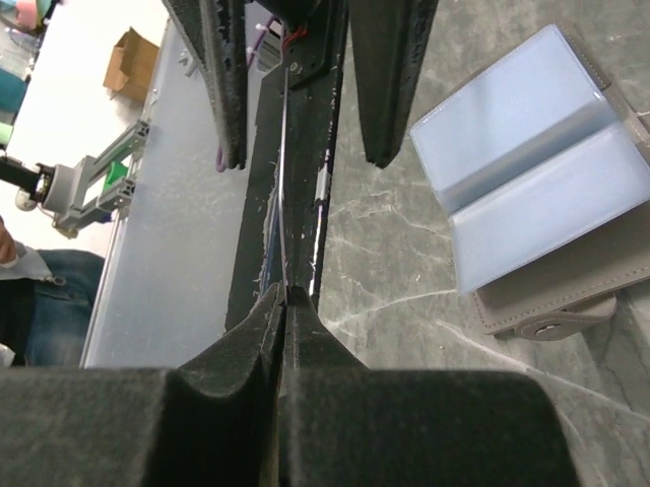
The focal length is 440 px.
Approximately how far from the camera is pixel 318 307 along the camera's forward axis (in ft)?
1.12

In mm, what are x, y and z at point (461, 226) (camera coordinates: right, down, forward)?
(76, -9, 249)

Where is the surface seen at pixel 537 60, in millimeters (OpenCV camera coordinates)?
(112, -97, 236)

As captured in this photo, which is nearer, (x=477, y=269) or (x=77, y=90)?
(x=477, y=269)

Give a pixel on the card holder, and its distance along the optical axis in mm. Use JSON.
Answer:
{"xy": [557, 172], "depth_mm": 217}

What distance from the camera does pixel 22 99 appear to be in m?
2.31

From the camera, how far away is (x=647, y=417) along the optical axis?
0.18 m

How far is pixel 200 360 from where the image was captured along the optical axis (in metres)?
0.08

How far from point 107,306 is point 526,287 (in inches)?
26.22

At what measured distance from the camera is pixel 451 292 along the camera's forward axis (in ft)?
0.86

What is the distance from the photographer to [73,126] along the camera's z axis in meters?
2.45

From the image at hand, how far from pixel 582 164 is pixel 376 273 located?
0.14 metres

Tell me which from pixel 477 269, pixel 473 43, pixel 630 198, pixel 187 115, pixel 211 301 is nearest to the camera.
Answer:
pixel 630 198

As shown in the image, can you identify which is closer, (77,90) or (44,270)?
(44,270)

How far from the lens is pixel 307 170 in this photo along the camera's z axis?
402 mm

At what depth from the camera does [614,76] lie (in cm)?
23.0

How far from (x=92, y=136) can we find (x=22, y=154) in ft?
1.28

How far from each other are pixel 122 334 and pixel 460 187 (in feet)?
1.78
